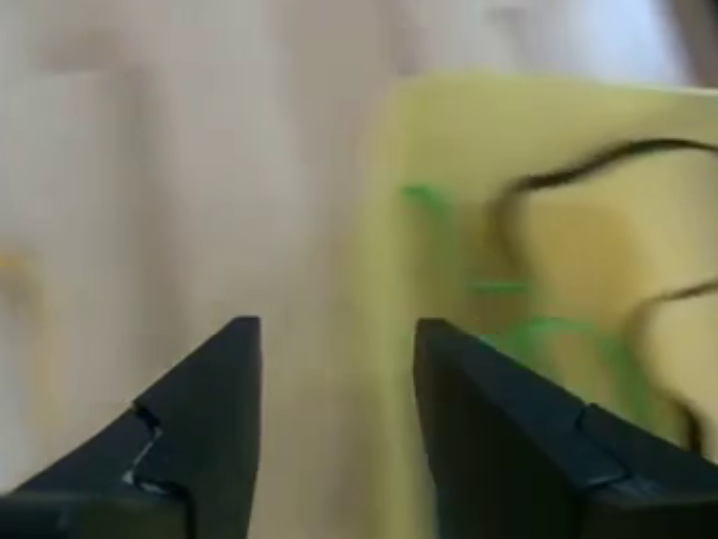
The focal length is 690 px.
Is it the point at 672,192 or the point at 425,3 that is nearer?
the point at 672,192

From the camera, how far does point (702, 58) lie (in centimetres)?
28.5

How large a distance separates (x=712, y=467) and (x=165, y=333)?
164mm

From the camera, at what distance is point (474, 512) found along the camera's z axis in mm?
86

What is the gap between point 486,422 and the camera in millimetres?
81

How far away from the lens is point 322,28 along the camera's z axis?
0.245 meters

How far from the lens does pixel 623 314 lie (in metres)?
0.242

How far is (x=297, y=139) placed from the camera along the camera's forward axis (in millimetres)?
232

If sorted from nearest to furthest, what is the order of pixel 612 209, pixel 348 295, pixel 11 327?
pixel 11 327 < pixel 348 295 < pixel 612 209

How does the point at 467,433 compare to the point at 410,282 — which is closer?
the point at 467,433

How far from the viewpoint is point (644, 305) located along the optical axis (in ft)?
0.808

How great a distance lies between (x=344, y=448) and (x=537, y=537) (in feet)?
0.470

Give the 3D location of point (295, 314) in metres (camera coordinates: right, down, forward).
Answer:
(-0.020, 0.014, 0.216)

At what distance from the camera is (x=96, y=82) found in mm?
218

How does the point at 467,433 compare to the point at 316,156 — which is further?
the point at 316,156

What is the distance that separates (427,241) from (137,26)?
122 mm

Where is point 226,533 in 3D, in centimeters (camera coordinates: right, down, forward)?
(-1.5, 2.9, 7.7)

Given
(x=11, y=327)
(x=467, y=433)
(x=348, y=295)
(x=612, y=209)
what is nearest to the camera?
(x=467, y=433)

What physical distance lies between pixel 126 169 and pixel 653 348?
182 mm

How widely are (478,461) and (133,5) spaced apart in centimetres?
20.5

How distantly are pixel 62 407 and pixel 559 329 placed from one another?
15.5 centimetres

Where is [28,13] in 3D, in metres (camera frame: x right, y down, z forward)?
(-0.111, -0.086, 0.218)

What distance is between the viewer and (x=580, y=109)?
0.190 meters
